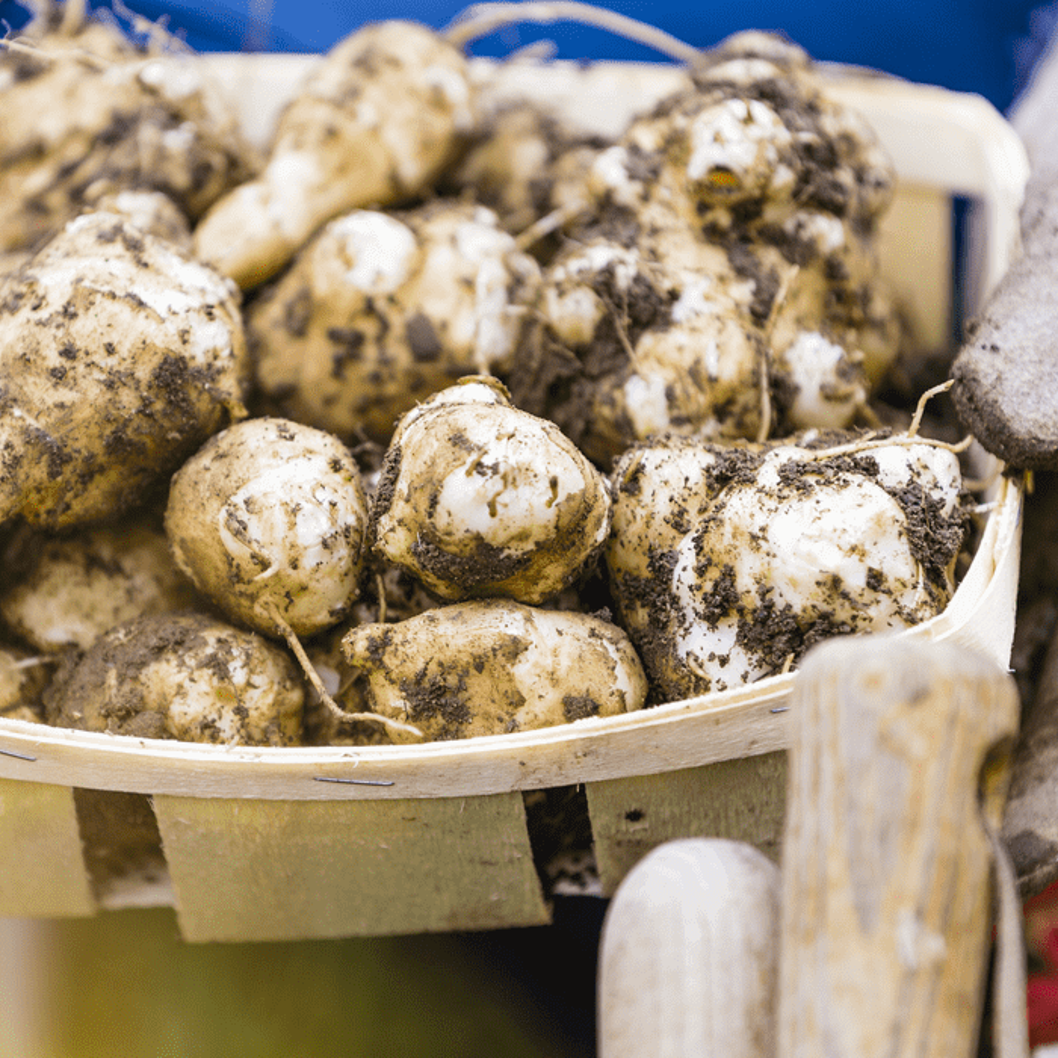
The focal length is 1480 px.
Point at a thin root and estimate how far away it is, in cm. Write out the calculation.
Location: (889, 445)
Edges: (807, 457), (974, 440)
Apparent size = √((974 - 807)² + (457 - 440)²) = 168 px
True size ≈ 3.5 cm
Depth = focal length × true size / apparent size = 1480 × 3.5 / 168 = 30.8 cm
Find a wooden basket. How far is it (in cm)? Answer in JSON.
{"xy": [213, 812], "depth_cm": 27.6}
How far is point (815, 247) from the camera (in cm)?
36.6
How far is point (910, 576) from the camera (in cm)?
28.9
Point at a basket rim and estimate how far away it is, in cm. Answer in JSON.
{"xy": [222, 764], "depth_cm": 26.5}
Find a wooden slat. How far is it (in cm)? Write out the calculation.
Location: (348, 866)
Edges: (171, 866), (534, 866)
Apparent size = 534 - 171 = 363 px
True size ≈ 7.0 cm
Depth = focal length × true size / apparent size = 1480 × 7.0 / 363 = 28.5 cm
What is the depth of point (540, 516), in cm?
29.0
